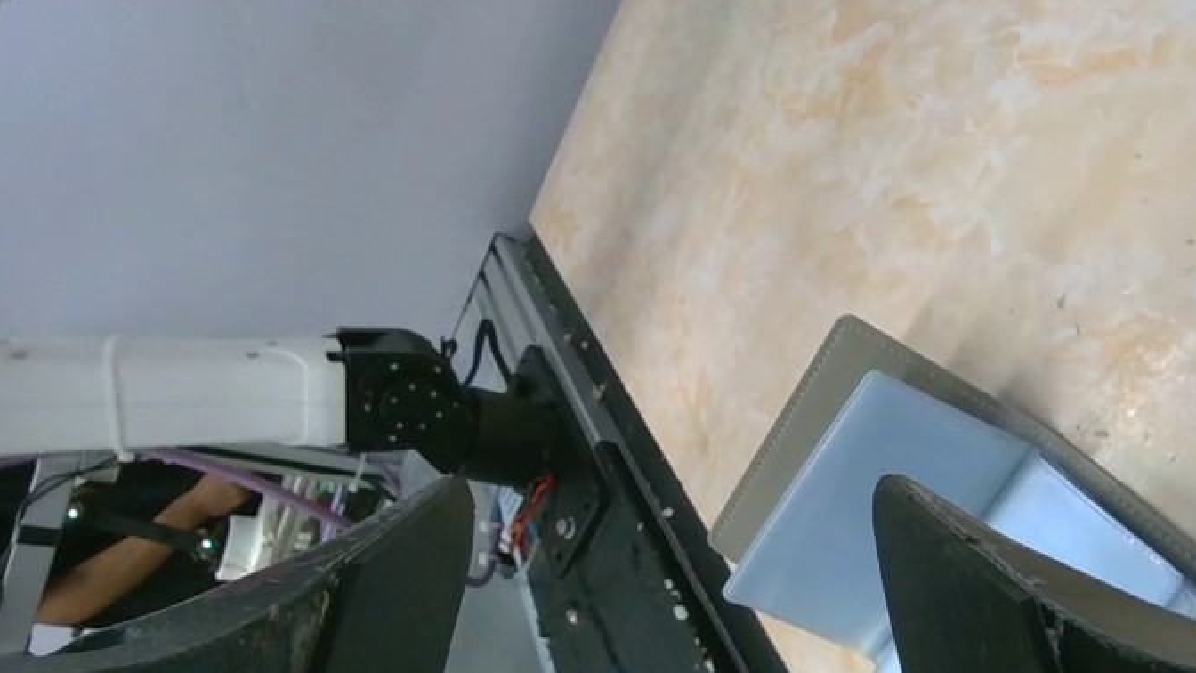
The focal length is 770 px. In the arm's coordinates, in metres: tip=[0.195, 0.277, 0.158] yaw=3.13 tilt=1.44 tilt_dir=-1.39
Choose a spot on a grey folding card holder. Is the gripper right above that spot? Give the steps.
Grey folding card holder: pixel (856, 351)
Where the gripper would land: (1071, 588)
Offset right in the picture ≈ -0.030 m
Offset up in the picture ≈ 0.077 m
Picture right, in the arm's axes = (cos(yaw), sin(yaw)) = (cos(3.13), sin(3.13)) = (-1.000, 0.012)
Picture up, in the arm's axes = (-sin(yaw), cos(yaw)) = (-0.012, -1.000)
Move = offset right · picture right + offset up · picture up = -0.030 · (-1.000, 0.012) + 0.077 · (-0.012, -1.000) = (0.029, -0.077) m
Target = tip + move = (0.195, 0.277) + (0.029, -0.077) = (0.224, 0.200) m
Distance to move = √(0.029² + (-0.077)²) = 0.082 m
Lined up (within 0.02 m)? 0.082 ≥ 0.02, so no
